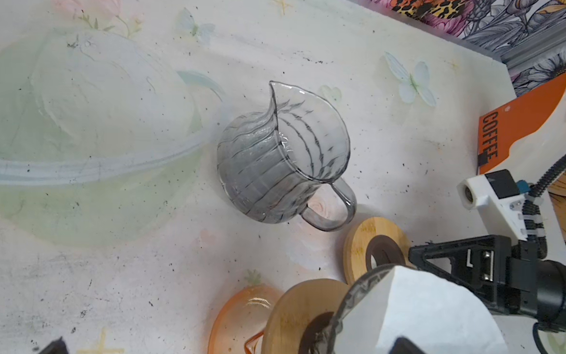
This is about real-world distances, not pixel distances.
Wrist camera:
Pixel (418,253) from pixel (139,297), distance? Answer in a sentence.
It's about 29.8 centimetres.
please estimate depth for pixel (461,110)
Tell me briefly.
Around 62.3 centimetres.
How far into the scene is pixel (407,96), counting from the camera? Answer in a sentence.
It's about 54.7 centimetres away.
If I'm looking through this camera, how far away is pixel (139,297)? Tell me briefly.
25.0 centimetres from the camera.
